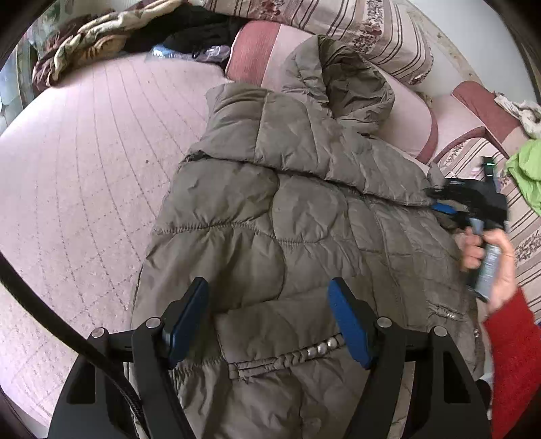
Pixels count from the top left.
Which one is less deep in the scene, point x=233, y=238 or point x=369, y=259?
Point x=233, y=238

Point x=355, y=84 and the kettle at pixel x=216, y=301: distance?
Kettle not found

How far apart, point to point, are the grey-brown quilted puffer jacket at pixel x=287, y=209 and point x=213, y=137?
About 11.2 centimetres

Where in the image do you see a pink bolster, and how far from the camera (in centimeters)?
x=256, y=50, 41.0 centimetres

